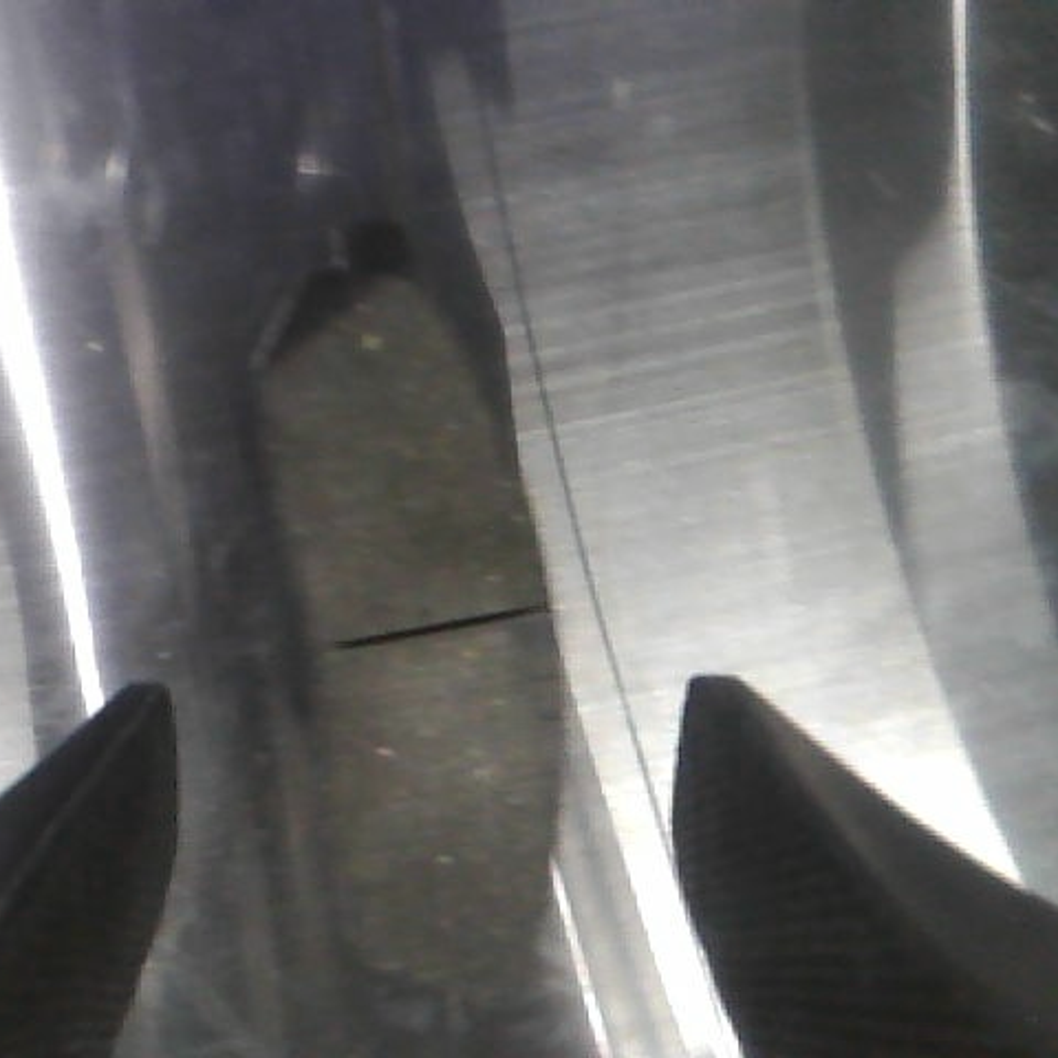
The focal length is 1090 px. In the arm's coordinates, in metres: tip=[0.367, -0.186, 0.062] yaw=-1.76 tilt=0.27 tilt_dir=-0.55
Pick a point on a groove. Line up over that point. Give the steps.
Groove: pixel (439, 627)
Spot straight below the gripper: (398, 642)
Error right in the image ~ 0.006 m
Error up in the image ~ 0.002 m
Image right, in the arm's axes = (cos(yaw), sin(yaw)) = (cos(-1.76), sin(-1.76)) = (-0.188, -0.982)
Image up, in the arm's axes = (-sin(yaw), cos(yaw)) = (0.982, -0.188)
Move = error right * image right + error up * image up = 0.006 * (-0.188, -0.982) + 0.002 * (0.982, -0.188) = (0.001, -0.006) m
Goal = tip + move = (0.367, -0.186) + (0.001, -0.006) = (0.368, -0.192) m
Length of the move = sqrt(0.001**2 + (-0.006)**2) = 0.006 m
Lined up to begin with (within 0.02 m)? 0.006 < 0.02, so yes
